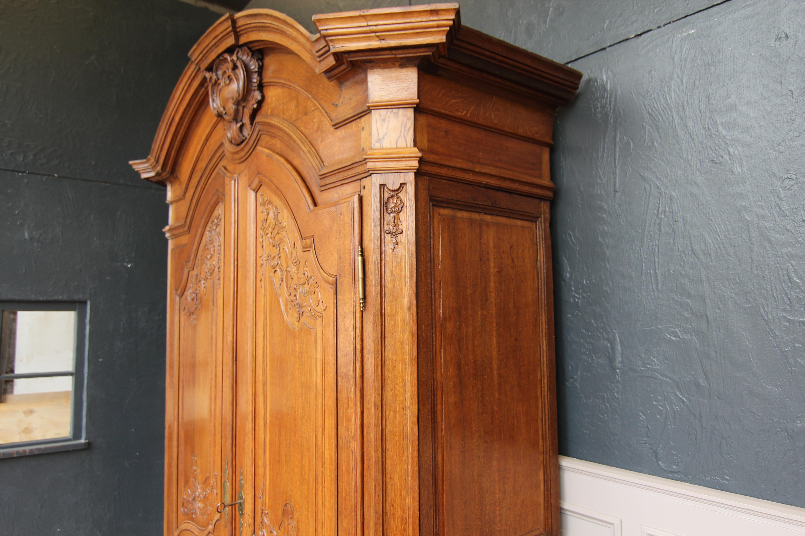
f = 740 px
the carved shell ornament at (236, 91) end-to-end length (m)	0.3
